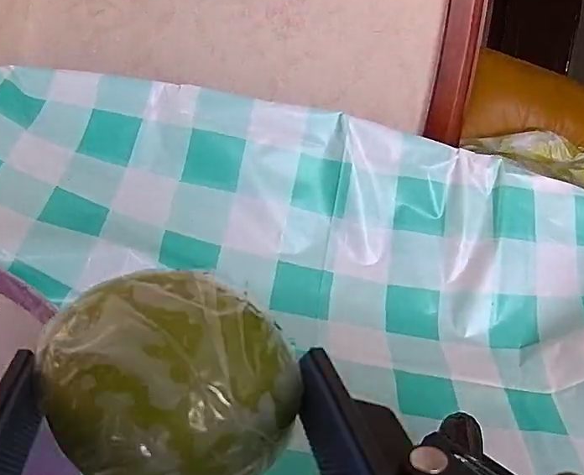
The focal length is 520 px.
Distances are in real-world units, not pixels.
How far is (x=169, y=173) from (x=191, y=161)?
0.025 meters

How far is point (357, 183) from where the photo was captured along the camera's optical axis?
531mm

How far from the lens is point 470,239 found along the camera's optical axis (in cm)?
52.6

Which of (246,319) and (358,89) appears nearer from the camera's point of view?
(246,319)

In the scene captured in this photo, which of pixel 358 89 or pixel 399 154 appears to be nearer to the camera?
pixel 399 154

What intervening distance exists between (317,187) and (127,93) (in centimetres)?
22.6

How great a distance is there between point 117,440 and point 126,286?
34mm

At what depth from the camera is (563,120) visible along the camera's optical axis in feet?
4.556

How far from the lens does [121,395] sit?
89 mm

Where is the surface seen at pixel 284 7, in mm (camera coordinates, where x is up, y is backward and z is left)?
(392, -832, -2)

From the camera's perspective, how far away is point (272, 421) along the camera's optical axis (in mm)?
102

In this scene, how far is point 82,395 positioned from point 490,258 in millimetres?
494

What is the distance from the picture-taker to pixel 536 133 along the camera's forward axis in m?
1.363

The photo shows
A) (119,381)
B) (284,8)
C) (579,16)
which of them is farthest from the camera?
(579,16)

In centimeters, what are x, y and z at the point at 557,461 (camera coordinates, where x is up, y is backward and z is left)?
(-17.6, -35.5, -22.6)

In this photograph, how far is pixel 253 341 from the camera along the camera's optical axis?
0.106 m

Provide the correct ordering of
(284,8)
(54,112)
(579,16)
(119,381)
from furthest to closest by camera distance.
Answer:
1. (579,16)
2. (284,8)
3. (54,112)
4. (119,381)

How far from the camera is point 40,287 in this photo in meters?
0.382

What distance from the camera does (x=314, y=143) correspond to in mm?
531

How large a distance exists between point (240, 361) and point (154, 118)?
464mm

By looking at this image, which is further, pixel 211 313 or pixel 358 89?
pixel 358 89

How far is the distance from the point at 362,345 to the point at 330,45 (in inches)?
22.64

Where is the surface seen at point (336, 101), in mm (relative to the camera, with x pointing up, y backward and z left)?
(235, -884, -84)
